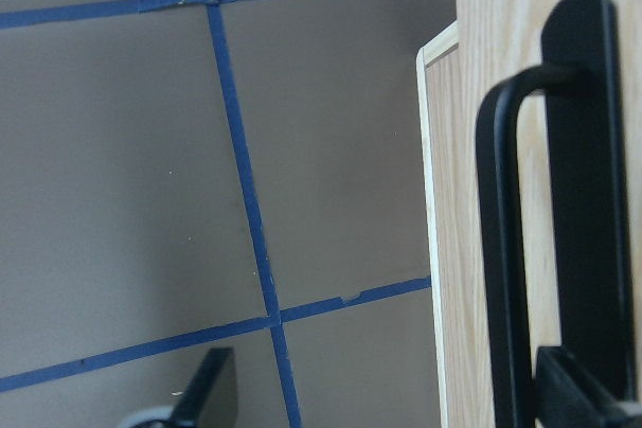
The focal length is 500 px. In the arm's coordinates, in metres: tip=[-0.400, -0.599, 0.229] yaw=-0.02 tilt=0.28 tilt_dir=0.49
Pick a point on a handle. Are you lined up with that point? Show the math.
Handle: at (562, 199)
Going straight down, the gripper lands at: (297, 272)
Gap right in the picture ≈ 0.067 m
Gap up in the picture ≈ 0.051 m
Picture right, in the arm's axes = (cos(yaw), sin(yaw)) = (cos(-0.02), sin(-0.02)) = (1.000, -0.020)
Picture up, in the arm's axes = (-sin(yaw), cos(yaw)) = (0.020, 1.000)
Move = gap right · picture right + gap up · picture up = 0.067 · (1.000, -0.020) + 0.051 · (0.020, 1.000) = (0.068, 0.050) m
Target = tip + move = (-0.400, -0.599) + (0.068, 0.050) = (-0.332, -0.549) m
Distance to move = √(0.068² + 0.050²) = 0.084 m
Lined up (within 0.02 m)? 0.084 ≥ 0.02, so no
